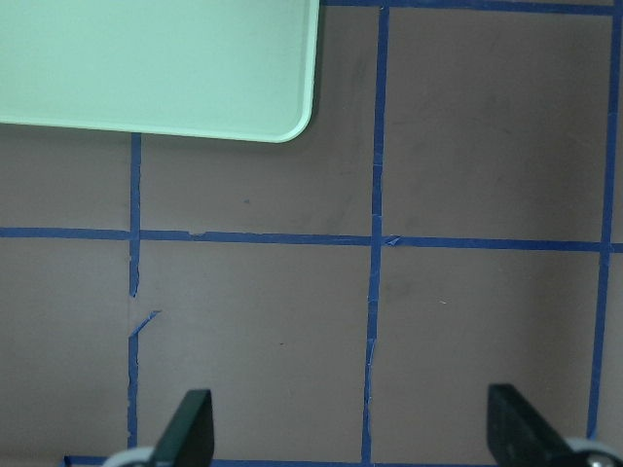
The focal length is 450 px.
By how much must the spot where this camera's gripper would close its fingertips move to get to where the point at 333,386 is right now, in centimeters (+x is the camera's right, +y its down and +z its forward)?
(0.9, 9.9, 30.8)

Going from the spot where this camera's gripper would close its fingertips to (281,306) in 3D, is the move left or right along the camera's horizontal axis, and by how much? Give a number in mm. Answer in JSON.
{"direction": "left", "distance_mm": 44}

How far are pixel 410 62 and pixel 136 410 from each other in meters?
0.45

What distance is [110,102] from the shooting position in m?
0.45

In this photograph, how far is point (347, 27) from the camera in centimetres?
44.6

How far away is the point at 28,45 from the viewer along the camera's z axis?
441 millimetres

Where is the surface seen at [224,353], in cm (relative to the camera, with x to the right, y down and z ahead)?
(-9.1, 12.2, 46.4)

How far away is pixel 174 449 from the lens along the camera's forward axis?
111mm

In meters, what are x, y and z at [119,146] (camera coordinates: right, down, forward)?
(-0.193, -0.089, 0.450)

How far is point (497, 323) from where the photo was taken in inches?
18.36

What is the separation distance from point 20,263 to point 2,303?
46mm

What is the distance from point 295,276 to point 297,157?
0.12 m

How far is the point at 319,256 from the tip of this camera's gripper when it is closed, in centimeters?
30.1

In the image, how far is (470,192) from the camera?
0.46 meters

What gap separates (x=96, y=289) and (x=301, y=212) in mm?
222

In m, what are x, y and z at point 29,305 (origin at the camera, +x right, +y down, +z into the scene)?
(-0.288, 0.072, 0.458)

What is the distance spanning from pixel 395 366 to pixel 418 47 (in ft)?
1.06

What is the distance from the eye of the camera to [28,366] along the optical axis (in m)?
0.46

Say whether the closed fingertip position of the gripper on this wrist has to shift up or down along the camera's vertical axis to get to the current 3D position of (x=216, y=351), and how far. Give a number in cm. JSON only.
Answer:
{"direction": "down", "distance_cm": 6.2}

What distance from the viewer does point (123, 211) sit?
1.489ft

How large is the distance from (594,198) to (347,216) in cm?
25.3

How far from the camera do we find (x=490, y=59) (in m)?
0.45
